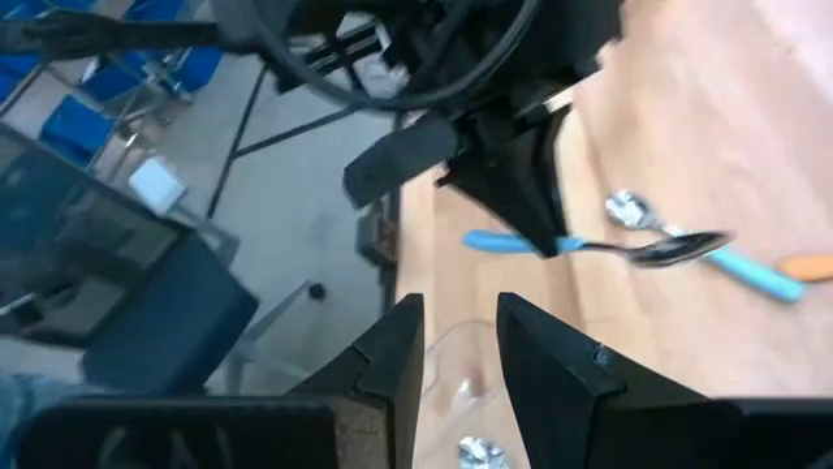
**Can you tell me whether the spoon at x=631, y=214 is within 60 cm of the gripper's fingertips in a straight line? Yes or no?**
yes

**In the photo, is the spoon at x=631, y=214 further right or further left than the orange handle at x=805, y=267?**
left

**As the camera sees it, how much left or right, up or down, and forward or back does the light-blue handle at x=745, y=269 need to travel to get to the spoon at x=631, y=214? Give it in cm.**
left: 5.5 cm / up: 4.5 cm / forward: 6.5 cm

